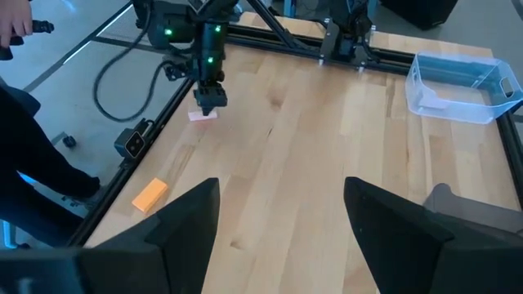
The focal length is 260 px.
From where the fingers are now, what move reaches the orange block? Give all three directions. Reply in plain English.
About 215mm left, 200mm down and 335mm forward.
